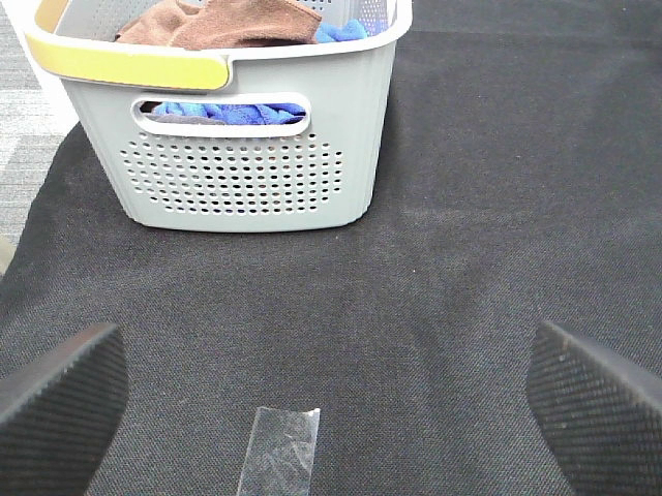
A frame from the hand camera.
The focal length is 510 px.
How far am I from the basket seen at [309, 113], measured at the fingertips? Roughly is fine.
About 0.28 m.
